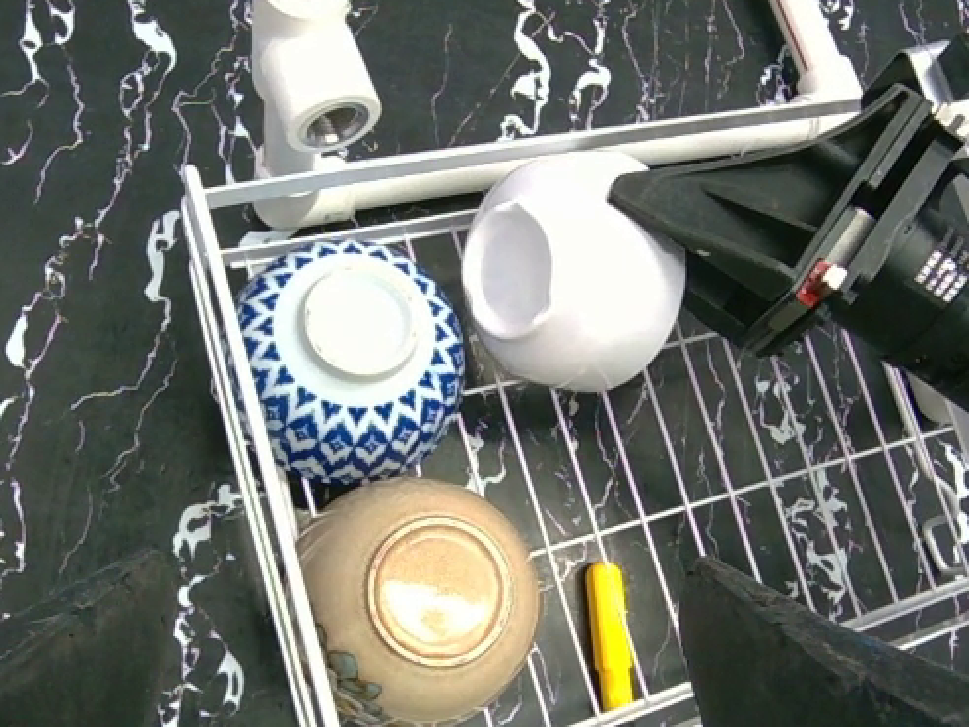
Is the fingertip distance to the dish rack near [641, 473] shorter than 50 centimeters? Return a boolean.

true

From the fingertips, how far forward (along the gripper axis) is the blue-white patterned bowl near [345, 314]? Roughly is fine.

19 centimeters

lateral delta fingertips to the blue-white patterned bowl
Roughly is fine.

left 4 centimeters

